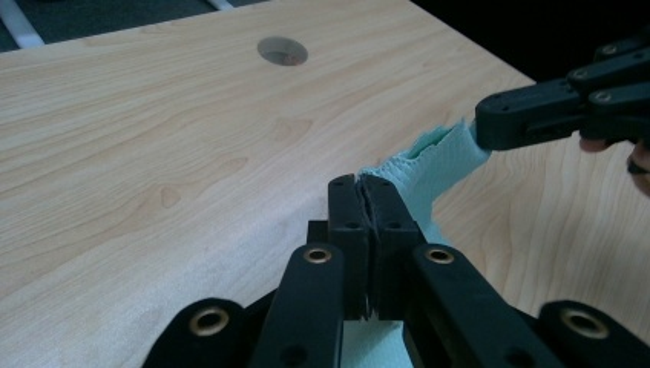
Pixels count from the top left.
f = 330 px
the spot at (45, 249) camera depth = 173 millimeters.
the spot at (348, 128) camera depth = 282 millimeters.
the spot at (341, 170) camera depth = 251 millimeters.
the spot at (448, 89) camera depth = 353 millimeters.
